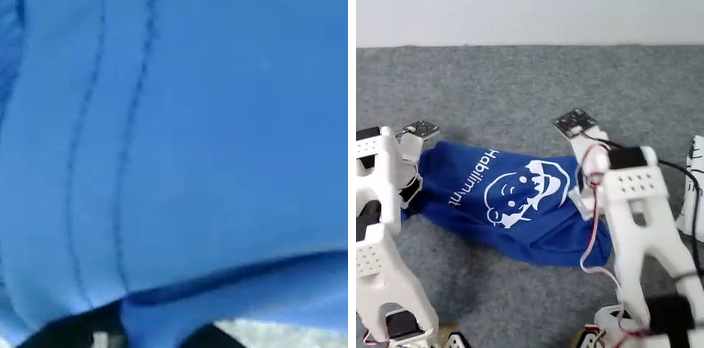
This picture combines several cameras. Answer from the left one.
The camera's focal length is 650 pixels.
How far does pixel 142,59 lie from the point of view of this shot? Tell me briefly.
Close to 95 millimeters.

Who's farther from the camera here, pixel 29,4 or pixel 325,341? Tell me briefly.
Pixel 325,341, I'd say.

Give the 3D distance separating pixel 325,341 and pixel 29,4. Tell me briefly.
About 87 millimeters apart.

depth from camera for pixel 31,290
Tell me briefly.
Depth: 106 millimeters.

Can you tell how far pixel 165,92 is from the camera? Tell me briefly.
Around 97 millimeters.

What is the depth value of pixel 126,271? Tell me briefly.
Depth: 108 millimeters.

